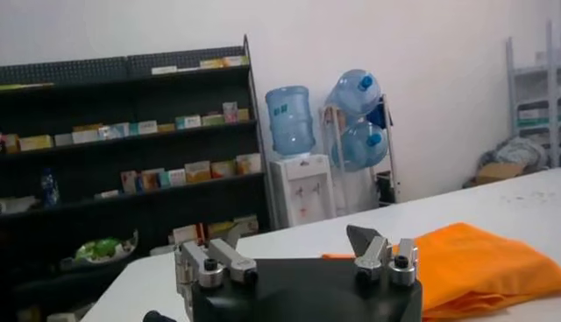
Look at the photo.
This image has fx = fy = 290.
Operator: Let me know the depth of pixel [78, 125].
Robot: Pixel [78, 125] sits about 171 cm away.
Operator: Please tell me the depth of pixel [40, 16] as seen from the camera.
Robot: Maybe 167 cm.
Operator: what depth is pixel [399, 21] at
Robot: It's roughly 215 cm from the lens.
